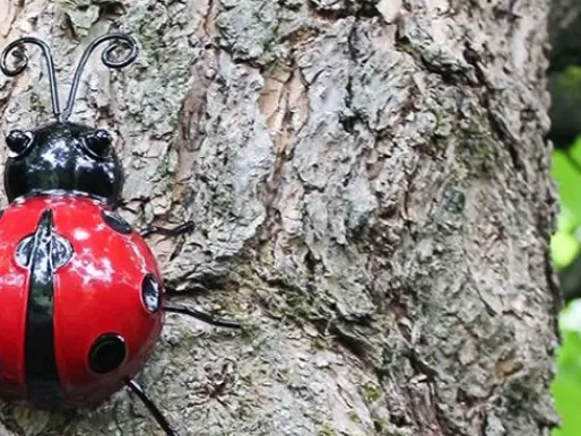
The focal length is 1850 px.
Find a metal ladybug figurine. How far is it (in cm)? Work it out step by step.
Pixel: (59, 267)
Endpoints: (49, 406), (89, 43)
Span in pixels = sqrt((89 - 49)^2 + (406 - 43)^2) = 365 px
Actual span: about 19.1 cm
Distance = focal length * actual span / span in pixels = 1850 * 19.1 / 365 = 96.8 cm
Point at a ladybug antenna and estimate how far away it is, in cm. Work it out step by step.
Pixel: (110, 59)
Endpoints: (57, 115), (128, 35)
Span in pixels = sqrt((128 - 57)^2 + (115 - 35)^2) = 107 px
Actual span: about 5.9 cm
Distance = focal length * actual span / span in pixels = 1850 * 5.9 / 107 = 102.0 cm
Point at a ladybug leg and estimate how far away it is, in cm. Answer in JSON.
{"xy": [158, 416], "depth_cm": 97.9}
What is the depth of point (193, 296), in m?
1.003
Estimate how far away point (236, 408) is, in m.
0.987
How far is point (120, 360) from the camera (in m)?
0.959
